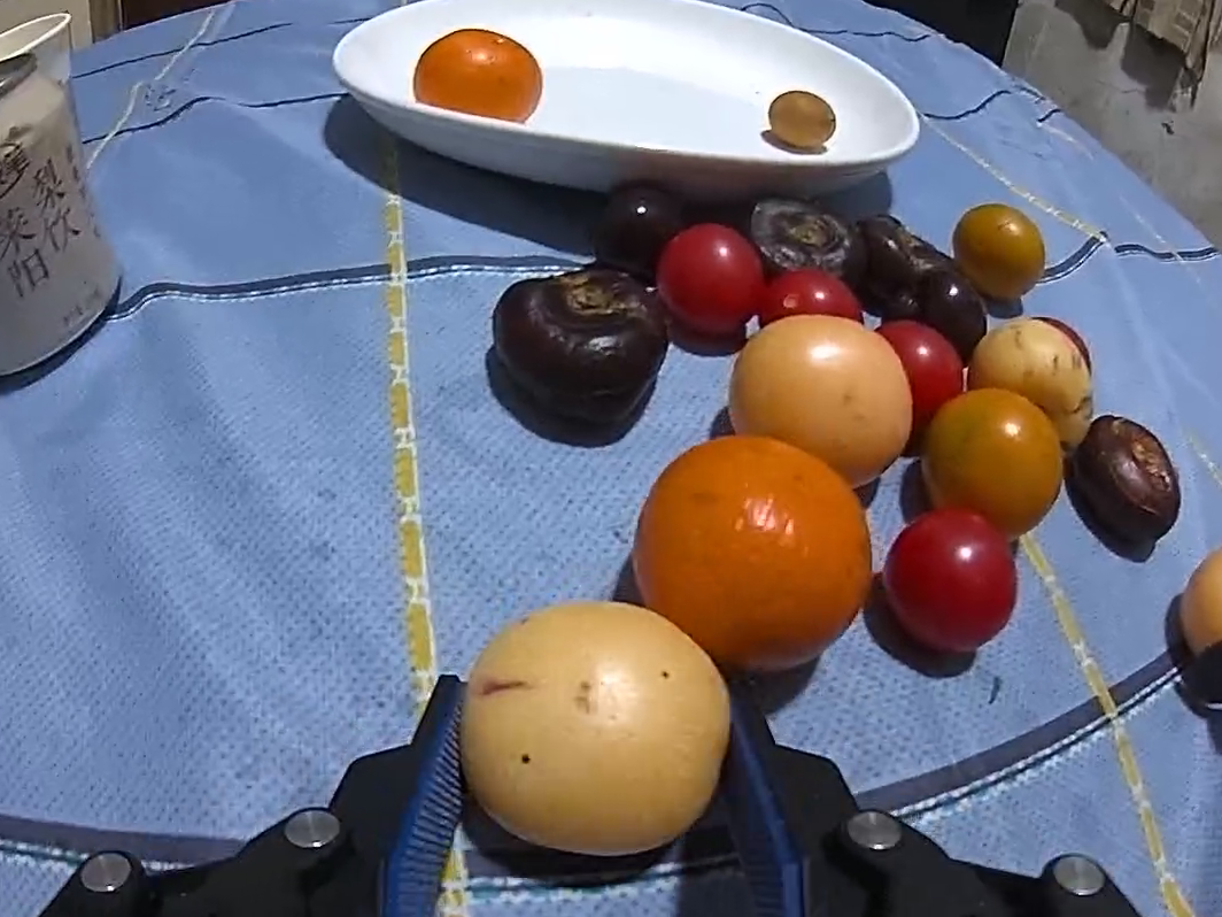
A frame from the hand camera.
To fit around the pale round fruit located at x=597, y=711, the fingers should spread 4 cm.
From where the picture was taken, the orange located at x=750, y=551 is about 11 cm away.
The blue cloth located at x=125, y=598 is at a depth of 13 cm.
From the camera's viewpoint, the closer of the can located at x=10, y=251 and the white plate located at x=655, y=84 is the can.
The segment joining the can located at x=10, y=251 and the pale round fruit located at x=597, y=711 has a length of 19 cm.
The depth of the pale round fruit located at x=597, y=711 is 10 cm.
